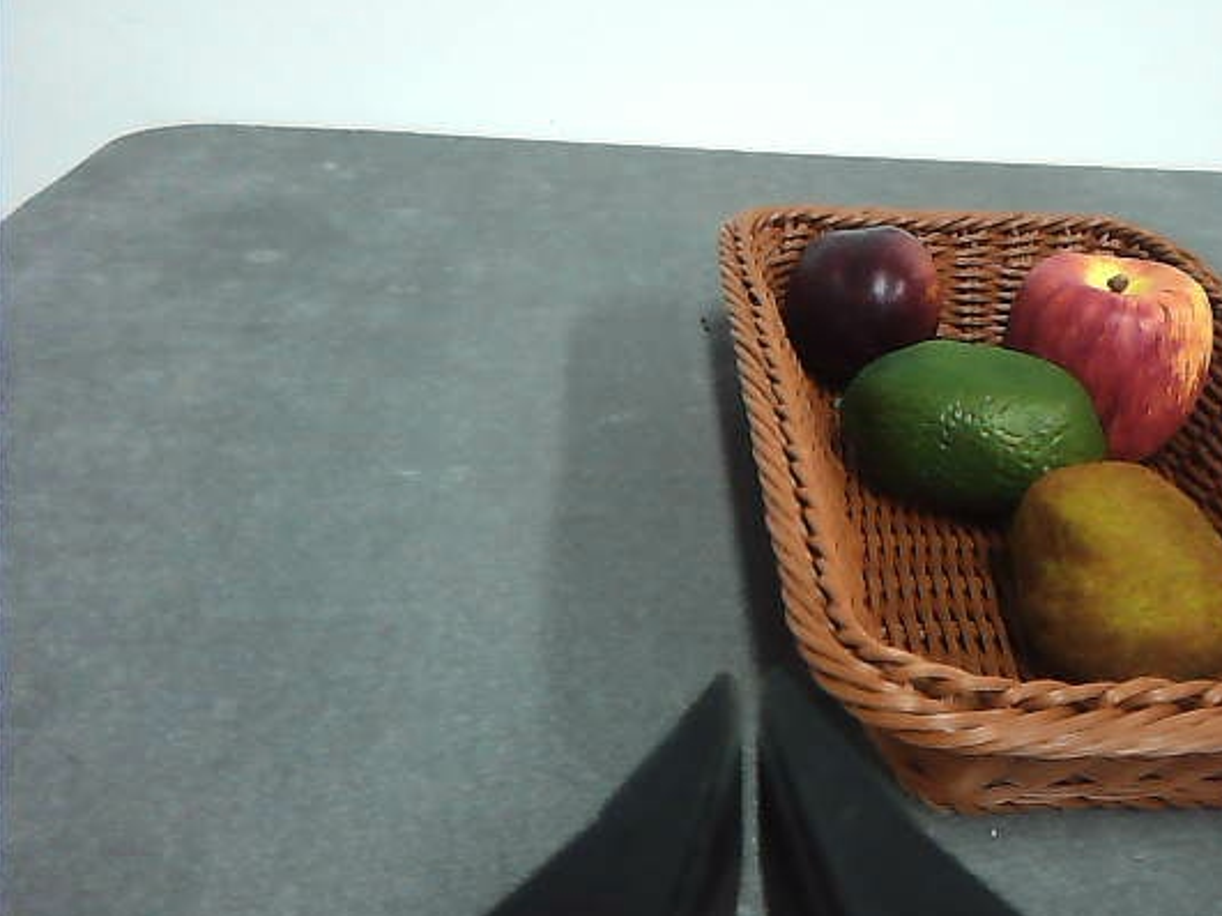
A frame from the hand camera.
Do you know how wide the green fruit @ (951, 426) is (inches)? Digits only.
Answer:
2.1
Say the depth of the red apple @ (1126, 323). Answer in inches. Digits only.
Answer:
13.7
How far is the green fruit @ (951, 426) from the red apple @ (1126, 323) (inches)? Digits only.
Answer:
2.9
